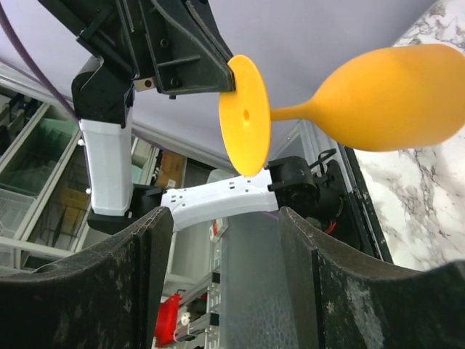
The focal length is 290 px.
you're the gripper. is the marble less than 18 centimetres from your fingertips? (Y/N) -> N
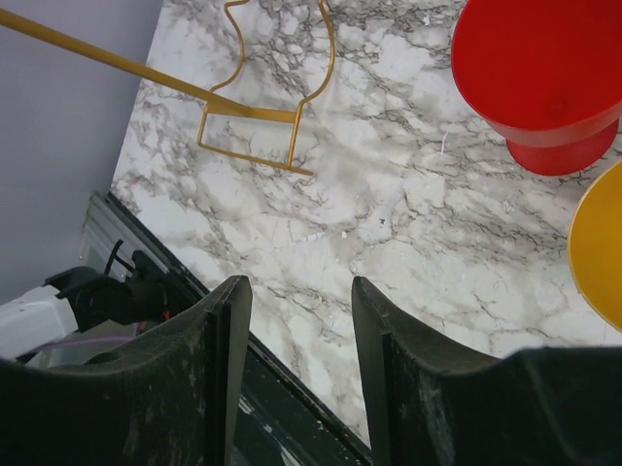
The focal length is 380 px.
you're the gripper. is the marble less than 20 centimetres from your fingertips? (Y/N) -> N
